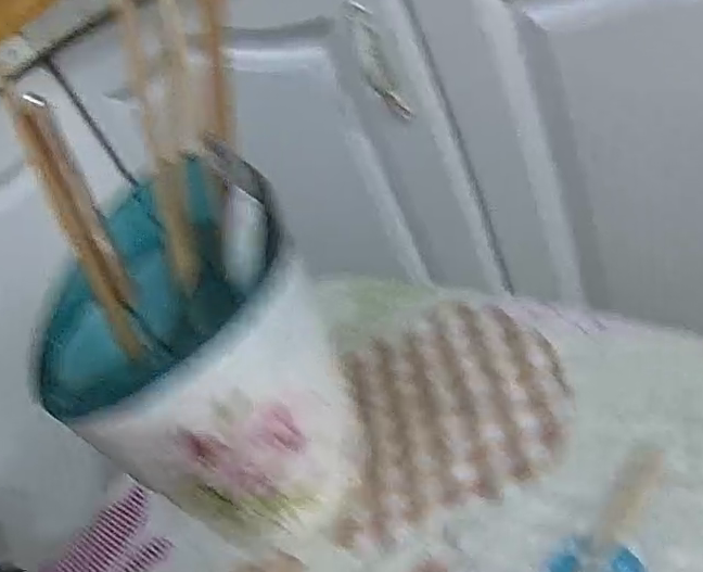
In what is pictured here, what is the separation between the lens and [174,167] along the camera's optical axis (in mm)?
286

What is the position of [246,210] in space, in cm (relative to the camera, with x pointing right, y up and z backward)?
(-3.4, 2.6, -22.0)

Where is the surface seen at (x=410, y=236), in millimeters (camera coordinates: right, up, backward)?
(56, 49, -649)

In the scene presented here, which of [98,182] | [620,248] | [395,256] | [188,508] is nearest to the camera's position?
[188,508]

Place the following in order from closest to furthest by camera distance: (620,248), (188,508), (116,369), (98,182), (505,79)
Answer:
1. (188,508)
2. (116,369)
3. (505,79)
4. (620,248)
5. (98,182)

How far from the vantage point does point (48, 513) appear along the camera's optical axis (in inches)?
28.46

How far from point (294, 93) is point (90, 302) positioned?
1.152 ft

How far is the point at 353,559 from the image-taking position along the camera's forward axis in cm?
26.2

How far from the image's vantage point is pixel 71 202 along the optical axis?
0.940 feet

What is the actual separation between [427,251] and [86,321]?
0.409 meters

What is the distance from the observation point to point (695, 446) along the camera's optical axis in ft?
0.775

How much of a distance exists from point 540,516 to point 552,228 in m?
0.350

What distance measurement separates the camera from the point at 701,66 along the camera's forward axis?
0.380 metres

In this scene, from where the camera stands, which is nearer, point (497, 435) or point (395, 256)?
point (497, 435)

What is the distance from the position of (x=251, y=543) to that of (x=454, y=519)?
0.096m

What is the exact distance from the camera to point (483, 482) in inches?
10.47

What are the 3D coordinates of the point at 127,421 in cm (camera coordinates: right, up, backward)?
(-7.8, -4.3, -21.9)

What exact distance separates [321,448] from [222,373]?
67 millimetres

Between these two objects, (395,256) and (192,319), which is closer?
(192,319)

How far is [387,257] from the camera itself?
0.689 m

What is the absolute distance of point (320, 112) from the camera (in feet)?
1.940

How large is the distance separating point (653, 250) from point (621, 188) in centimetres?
6.1
